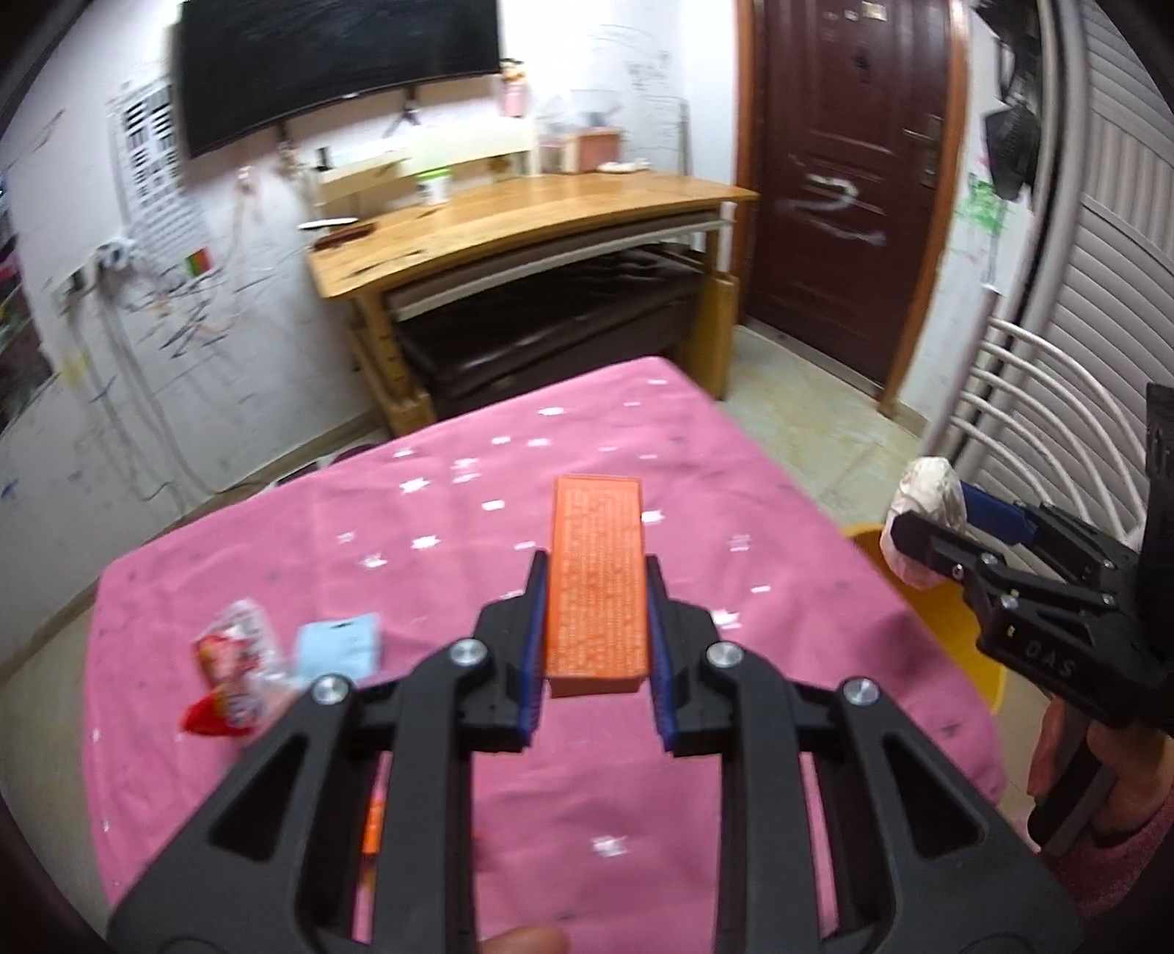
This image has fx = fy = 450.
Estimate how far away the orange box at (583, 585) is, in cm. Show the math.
Real size ≈ 2.3 cm
Edge pixels: (549, 585), (645, 585)
Size in the image = 645 − 549 = 96 px
Depth = focal length × real size / size in the image = 450 × 2.3 / 96 = 10.8 cm
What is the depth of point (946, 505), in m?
0.150
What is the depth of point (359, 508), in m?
0.280
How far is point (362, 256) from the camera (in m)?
0.765
